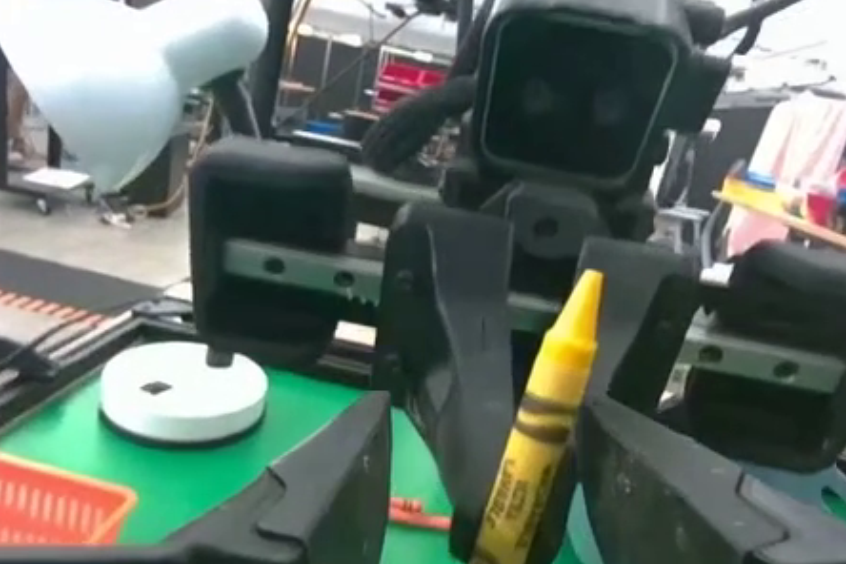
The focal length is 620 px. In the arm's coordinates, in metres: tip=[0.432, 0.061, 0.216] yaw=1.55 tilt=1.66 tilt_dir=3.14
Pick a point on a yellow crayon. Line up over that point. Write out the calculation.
Yellow crayon: pixel (563, 366)
Spot straight below the gripper: (478, 455)
Error right in the picture ≈ 0.008 m
Error up in the picture ≈ -0.009 m, after correcting for the viewing angle (in raw pixels, the point is above the landing spot)
Picture right, in the arm's axes = (cos(yaw), sin(yaw)) = (cos(1.55), sin(1.55)) = (0.021, 1.000)
Picture up, in the arm's axes = (-sin(yaw), cos(yaw)) = (-1.000, 0.021)
Move = error right · picture right + error up · picture up = 0.008 · (0.021, 1.000) + (-0.009) · (-1.000, 0.021) = (0.009, 0.008) m
Goal = tip + move = (0.432, 0.061) + (0.009, 0.008) = (0.441, 0.069) m
Distance to move = √(0.009² + 0.008²) = 0.012 m
Lined up before the move (within 0.02 m)? 0.012 < 0.02, so yes
